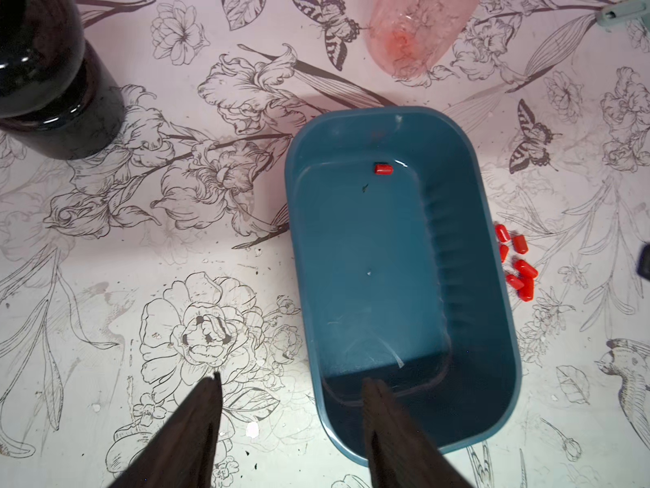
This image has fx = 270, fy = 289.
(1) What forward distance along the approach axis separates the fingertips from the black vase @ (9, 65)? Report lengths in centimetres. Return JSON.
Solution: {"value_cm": 11.3}
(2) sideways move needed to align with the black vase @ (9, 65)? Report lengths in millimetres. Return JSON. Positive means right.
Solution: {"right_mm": -156}
